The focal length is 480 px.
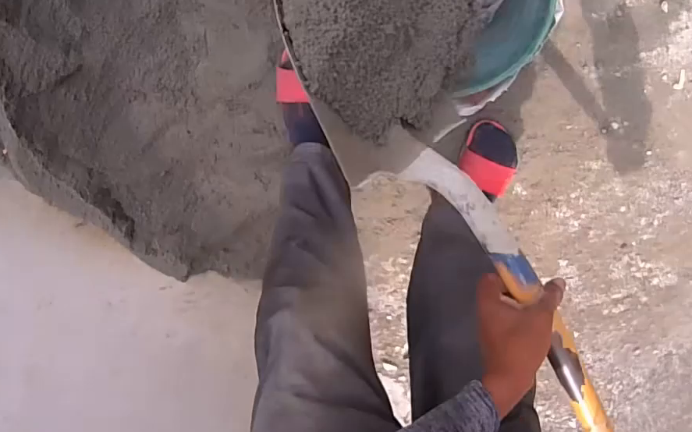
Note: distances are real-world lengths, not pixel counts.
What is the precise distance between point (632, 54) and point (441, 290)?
1.905 feet

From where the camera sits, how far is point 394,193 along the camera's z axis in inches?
43.02

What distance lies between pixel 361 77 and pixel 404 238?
758 mm

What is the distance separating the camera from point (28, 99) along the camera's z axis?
93.5 centimetres

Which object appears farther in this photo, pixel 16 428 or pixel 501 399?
pixel 16 428

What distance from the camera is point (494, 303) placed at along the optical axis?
0.46 meters

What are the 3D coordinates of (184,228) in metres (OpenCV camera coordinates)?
(-0.414, 0.028, 1.188)

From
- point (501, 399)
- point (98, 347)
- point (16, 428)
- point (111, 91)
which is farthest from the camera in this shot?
point (111, 91)

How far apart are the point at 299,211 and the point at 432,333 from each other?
11.58 inches

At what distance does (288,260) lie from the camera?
732 mm

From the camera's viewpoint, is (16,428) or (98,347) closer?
(16,428)

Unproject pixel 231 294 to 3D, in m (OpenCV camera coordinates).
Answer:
(-0.287, 0.194, 1.170)

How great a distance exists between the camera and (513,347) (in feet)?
1.34

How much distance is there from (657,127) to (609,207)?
8.83 inches

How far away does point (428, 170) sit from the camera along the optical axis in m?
0.47

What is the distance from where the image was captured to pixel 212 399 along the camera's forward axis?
93.2 centimetres

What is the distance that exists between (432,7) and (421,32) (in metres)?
0.03

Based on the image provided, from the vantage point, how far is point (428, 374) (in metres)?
0.71

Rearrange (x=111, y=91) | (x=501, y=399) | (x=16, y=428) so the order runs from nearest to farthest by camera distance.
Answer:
(x=501, y=399)
(x=16, y=428)
(x=111, y=91)

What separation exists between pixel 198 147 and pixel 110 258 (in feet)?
1.19

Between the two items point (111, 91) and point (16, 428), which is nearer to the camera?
point (16, 428)

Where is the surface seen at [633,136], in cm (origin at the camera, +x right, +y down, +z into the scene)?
(59.6, -17.4, 86.6)

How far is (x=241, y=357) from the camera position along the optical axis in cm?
103.0
